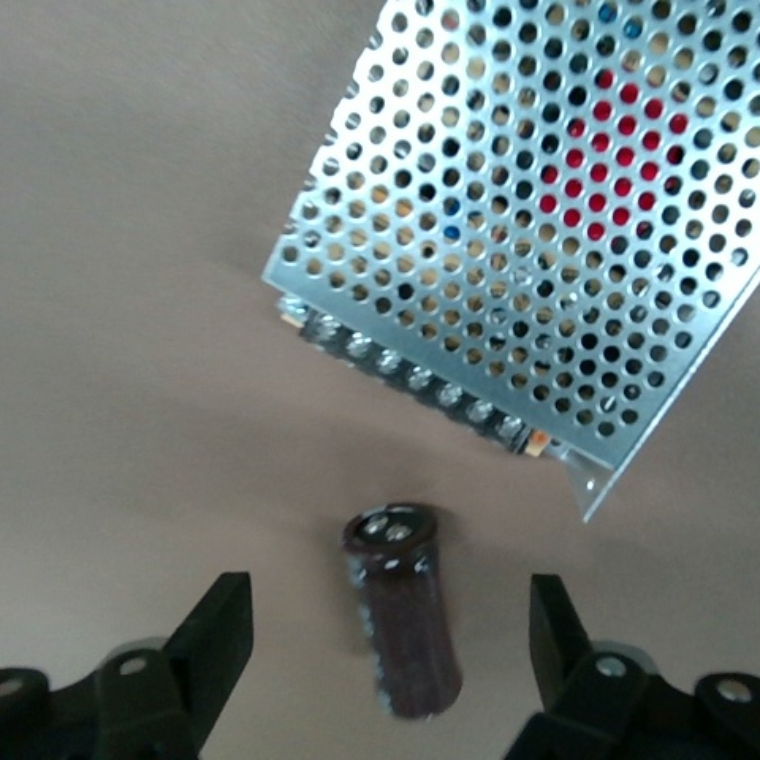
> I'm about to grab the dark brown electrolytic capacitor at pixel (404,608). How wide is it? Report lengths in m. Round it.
0.03
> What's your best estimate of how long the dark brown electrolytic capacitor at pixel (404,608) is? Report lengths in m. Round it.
0.07
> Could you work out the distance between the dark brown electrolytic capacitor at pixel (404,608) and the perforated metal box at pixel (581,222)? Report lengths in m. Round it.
0.12
